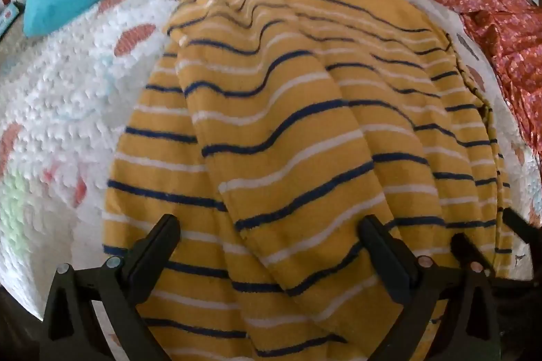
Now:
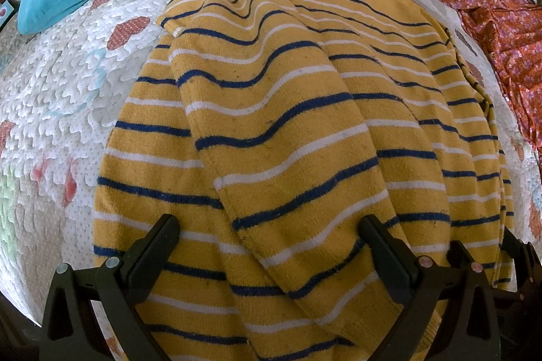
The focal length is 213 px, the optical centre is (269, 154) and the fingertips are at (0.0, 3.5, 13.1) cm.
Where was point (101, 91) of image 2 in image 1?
[109, 98]
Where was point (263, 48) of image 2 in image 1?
[264, 58]
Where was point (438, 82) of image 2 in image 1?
[437, 87]
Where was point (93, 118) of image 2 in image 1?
[102, 123]
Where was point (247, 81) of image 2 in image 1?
[250, 91]
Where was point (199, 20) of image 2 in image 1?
[204, 32]
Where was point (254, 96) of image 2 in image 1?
[256, 105]
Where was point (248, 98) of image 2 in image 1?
[251, 107]
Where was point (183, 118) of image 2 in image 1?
[189, 126]
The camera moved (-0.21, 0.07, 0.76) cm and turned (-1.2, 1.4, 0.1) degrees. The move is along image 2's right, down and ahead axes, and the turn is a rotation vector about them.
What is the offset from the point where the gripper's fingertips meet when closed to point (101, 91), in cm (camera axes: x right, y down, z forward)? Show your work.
In image 1: (109, 98)
Lens distortion: too large to triangulate
Depth: about 15.4 cm
Right of the camera: about -16.5 cm
Down from the camera: about -6.2 cm
Offset = (right, down, depth) - fingertips = (-16.5, -6.2, 15.4) - (0.0, 3.5, 13.1) = (-16.5, -9.7, 2.3) cm
Is that point where the fingertips would close? no
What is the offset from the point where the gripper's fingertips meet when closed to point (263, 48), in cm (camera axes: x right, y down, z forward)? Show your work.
In image 1: (264, 58)
Lens distortion: small
Without the rotation = (264, 58) rotated by (1.2, -1.4, -0.1) degrees = (259, 53)
Disparity in y = 53 - 48 = 5 px, too small to triangulate
Depth: about 14.6 cm
Right of the camera: about -0.5 cm
Down from the camera: about -8.0 cm
Offset = (right, down, depth) - fingertips = (-0.5, -8.0, 14.6) - (0.0, 3.5, 13.1) = (-0.5, -11.5, 1.5) cm
Is that point where the fingertips would close? no
